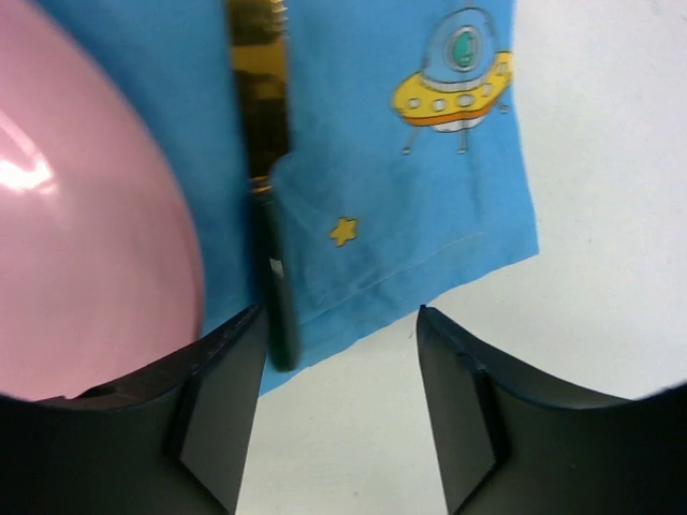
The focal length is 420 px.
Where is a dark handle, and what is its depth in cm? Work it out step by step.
Position in the image: (268, 249)
Opposite edges: (258, 279), (288, 274)
Apparent size = √((288 - 258)² + (279 - 274)²) = 30 px
True size ≈ 1.1 cm
Depth = focal length · true size / apparent size = 420 · 1.1 / 30 = 15.4 cm
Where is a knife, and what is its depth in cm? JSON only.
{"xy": [256, 21], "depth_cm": 11.8}
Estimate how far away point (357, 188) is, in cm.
16.0
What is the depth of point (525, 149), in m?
0.185
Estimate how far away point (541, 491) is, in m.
0.061
